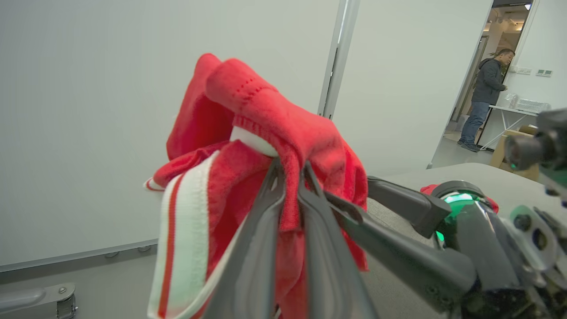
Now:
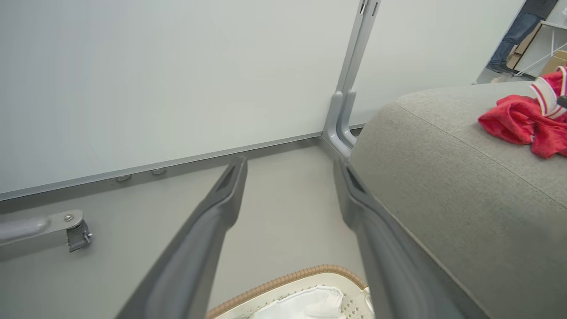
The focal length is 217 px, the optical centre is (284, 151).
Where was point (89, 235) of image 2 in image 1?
[76, 308]
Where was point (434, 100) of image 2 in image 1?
hidden
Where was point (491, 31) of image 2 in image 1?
[433, 124]
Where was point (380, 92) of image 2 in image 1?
hidden
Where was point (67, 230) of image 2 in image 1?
[58, 302]
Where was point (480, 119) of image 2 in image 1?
hidden
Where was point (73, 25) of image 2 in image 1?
[104, 139]
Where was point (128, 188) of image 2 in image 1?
[115, 263]
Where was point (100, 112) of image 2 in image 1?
[108, 198]
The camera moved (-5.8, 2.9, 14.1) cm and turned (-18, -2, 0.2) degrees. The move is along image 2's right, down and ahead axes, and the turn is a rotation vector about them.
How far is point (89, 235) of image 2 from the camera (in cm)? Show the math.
Match in image 1: (76, 308)
Lens distortion: too large to triangulate
Estimated depth: about 45.1 cm
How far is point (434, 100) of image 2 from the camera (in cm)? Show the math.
Match in image 1: hidden, so can't triangulate
Estimated depth: about 45.9 cm
